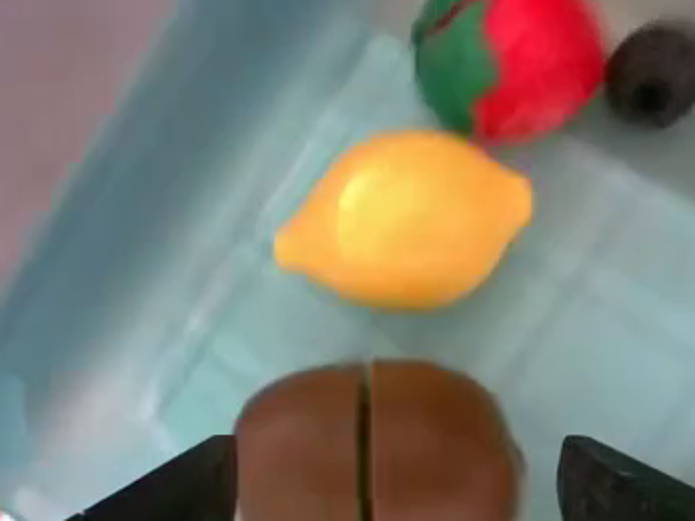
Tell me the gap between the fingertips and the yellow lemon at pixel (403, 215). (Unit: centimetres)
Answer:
About 5.3 cm straight-line.
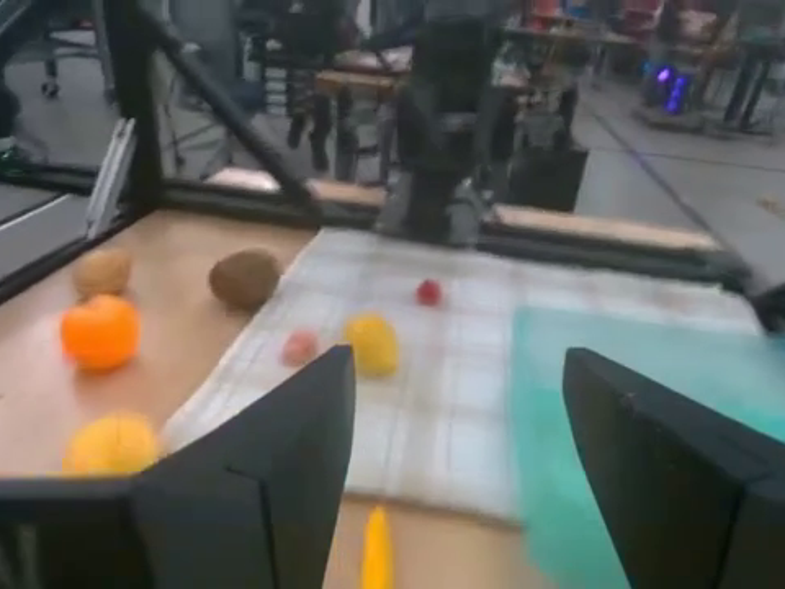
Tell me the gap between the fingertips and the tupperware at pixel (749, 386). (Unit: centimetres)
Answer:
About 40.8 cm straight-line.
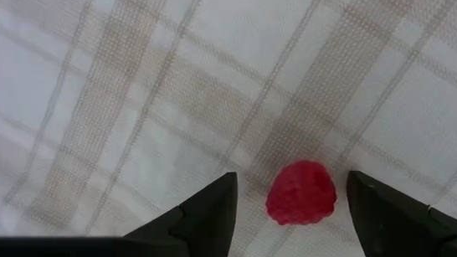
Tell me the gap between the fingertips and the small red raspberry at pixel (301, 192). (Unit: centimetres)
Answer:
About 1.5 cm straight-line.
